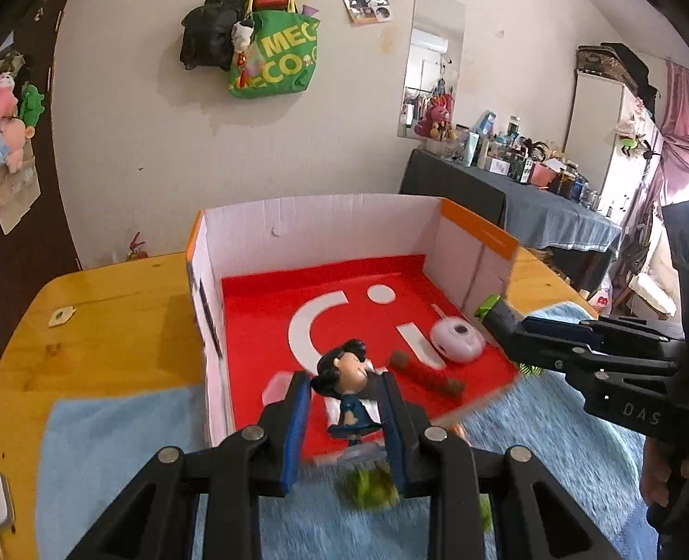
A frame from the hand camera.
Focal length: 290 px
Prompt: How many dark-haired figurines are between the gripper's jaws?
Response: Just one

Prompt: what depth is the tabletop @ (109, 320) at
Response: 27.1 centimeters

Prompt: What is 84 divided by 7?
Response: It's 12

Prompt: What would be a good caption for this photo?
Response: A black gripper reaches for a small figurine in front of an open box with a red floor.

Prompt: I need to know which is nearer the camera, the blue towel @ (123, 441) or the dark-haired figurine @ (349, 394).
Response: the dark-haired figurine

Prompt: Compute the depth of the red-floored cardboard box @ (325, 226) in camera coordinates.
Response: 31.2 centimeters

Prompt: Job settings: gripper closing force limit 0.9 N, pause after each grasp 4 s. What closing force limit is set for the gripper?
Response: The gripper's closing force limit is set to 0.9 N.

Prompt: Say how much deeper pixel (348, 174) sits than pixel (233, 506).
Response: 123.9 centimeters

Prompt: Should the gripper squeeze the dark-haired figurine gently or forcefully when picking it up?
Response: Gently

